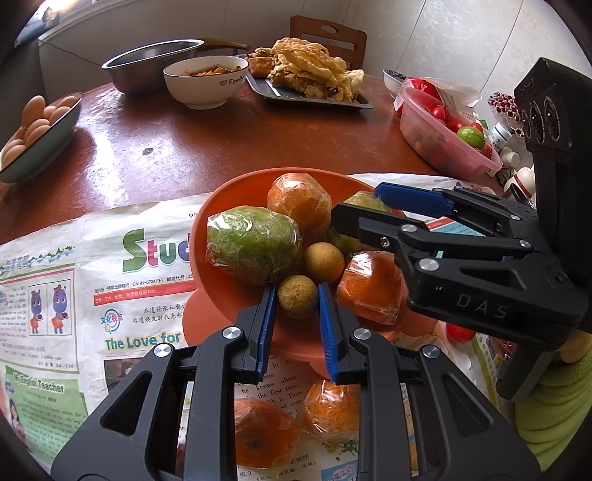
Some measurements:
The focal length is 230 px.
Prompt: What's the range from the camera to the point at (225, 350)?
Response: 0.068 m

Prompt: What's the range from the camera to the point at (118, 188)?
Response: 0.157 m

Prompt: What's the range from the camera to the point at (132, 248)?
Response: 0.126 m

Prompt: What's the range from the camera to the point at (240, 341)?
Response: 0.074 m

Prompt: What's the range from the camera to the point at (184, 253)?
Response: 0.136 m

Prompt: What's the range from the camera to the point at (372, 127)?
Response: 0.306 m

